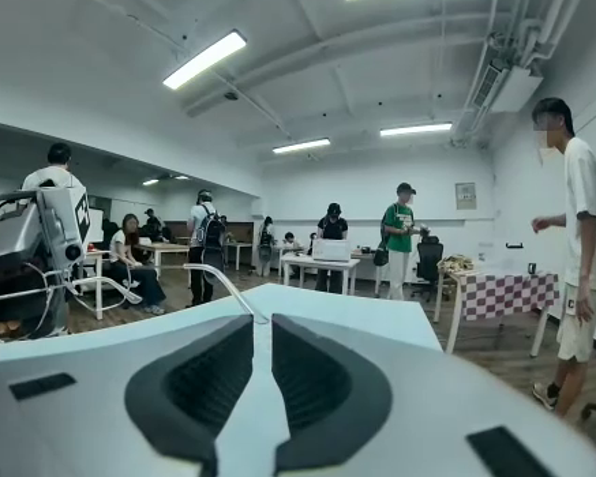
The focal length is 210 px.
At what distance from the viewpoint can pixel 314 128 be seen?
4.096 meters

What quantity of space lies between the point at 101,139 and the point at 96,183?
322.0 centimetres

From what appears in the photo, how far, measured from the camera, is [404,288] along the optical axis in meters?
4.048

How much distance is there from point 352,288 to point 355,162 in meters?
3.098

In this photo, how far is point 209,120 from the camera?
3860 millimetres

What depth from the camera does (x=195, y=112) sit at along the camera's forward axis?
10.917 feet

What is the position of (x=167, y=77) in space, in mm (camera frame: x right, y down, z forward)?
(-1486, -1917, 1684)

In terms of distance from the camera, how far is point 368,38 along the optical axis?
196.7 cm

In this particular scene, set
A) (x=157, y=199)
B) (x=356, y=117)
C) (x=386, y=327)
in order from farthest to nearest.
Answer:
(x=157, y=199) > (x=356, y=117) > (x=386, y=327)

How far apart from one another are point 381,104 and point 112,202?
23.371 ft

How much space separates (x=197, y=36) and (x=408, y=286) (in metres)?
5.701

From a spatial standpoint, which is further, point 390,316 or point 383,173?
point 383,173

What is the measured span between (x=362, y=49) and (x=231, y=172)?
12.842ft

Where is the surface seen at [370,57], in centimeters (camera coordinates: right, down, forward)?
(115.0, -249.8, 229.5)

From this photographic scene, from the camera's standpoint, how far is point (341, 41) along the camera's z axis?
6.547 ft

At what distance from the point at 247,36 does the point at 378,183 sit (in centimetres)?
383.4

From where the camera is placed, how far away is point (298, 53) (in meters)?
2.229

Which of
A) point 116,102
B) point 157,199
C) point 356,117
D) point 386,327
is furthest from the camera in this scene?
point 157,199

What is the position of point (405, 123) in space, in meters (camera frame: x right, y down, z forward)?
(2.085, -2.062, 3.392)

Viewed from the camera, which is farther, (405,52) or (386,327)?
(405,52)

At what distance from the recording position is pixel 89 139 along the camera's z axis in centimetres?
183.9

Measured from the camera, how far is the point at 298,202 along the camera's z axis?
5472 millimetres

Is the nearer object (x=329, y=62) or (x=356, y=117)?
(x=329, y=62)
